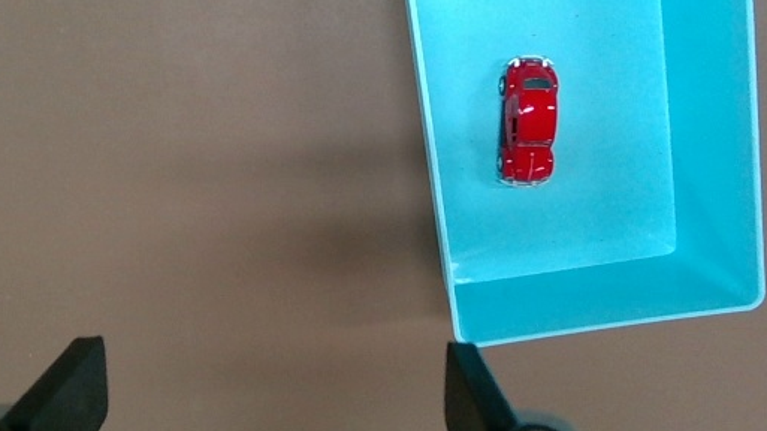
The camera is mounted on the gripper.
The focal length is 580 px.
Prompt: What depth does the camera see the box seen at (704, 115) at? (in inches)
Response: 18.5 inches

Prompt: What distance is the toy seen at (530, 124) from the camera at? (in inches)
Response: 19.3 inches

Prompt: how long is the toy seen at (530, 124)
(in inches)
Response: 4.3 inches

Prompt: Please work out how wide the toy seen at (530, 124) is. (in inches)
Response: 1.7 inches

